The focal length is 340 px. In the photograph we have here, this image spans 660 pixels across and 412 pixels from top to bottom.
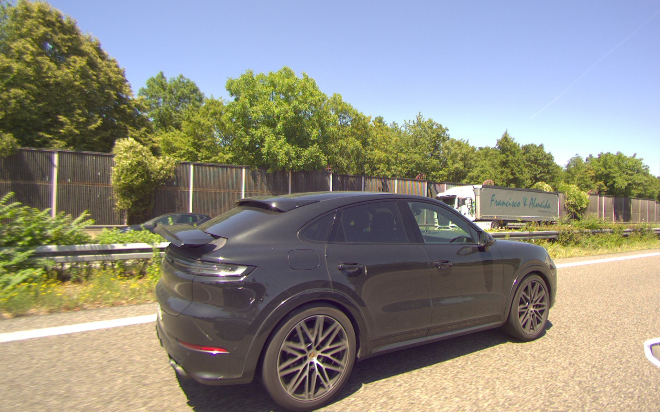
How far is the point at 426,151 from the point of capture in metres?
38.7

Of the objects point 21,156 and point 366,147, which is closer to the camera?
point 21,156

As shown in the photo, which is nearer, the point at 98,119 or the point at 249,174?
the point at 98,119

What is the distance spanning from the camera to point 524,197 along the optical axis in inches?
1332

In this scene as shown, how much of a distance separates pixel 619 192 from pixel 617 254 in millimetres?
70979

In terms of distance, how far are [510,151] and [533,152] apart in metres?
6.17

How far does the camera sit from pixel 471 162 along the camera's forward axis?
4925cm

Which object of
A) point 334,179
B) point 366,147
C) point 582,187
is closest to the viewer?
point 334,179

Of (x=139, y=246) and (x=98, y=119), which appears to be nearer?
(x=139, y=246)

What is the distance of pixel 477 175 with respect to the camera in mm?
47303

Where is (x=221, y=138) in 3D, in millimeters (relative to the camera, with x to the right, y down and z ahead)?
(-9968, -6014, 30278)

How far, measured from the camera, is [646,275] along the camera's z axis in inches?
315

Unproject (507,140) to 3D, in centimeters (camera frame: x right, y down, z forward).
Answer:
(2622, -982, 5062)

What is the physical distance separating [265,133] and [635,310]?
84.6 ft

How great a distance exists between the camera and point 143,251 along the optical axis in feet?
6.81

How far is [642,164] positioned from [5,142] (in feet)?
340

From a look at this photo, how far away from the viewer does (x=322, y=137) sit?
3191 cm

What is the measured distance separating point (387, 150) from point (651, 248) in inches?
994

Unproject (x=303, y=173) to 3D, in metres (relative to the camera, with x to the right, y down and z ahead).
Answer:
(-2.59, -2.98, 30.23)

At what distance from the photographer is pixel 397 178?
36.2 m

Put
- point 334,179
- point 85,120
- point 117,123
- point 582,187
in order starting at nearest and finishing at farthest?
point 85,120, point 117,123, point 334,179, point 582,187

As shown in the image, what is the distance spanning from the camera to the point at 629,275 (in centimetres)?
799

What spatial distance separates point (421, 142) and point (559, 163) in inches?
1709
